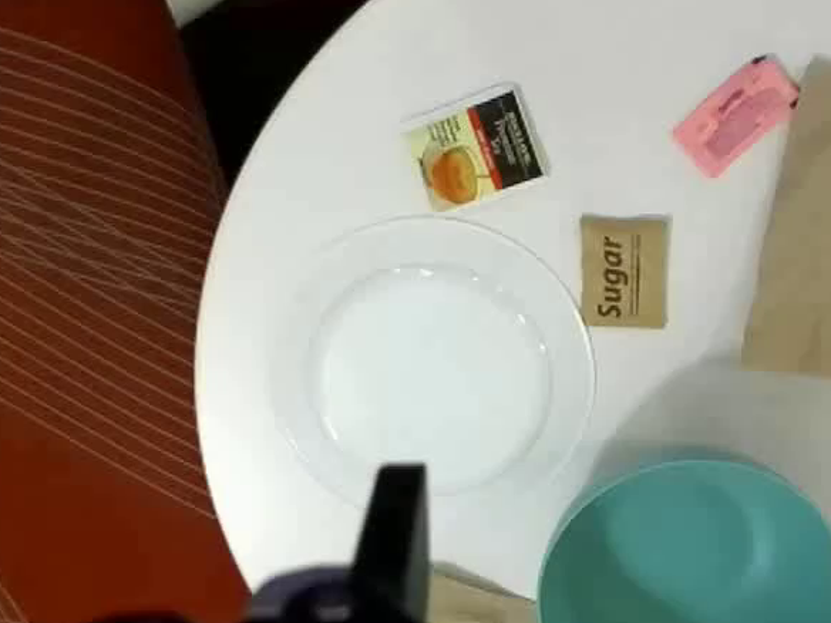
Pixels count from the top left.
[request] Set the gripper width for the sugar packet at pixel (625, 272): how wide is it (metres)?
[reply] Looks like 0.046 metres.
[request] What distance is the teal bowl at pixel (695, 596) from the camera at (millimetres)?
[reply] Estimated at 634 millimetres.
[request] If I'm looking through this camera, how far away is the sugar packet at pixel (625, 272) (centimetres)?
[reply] About 57.2 centimetres from the camera.
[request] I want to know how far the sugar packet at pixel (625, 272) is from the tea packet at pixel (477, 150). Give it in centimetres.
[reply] I get 10.4 centimetres.
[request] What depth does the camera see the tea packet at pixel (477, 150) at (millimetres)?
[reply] 554 millimetres, roughly.
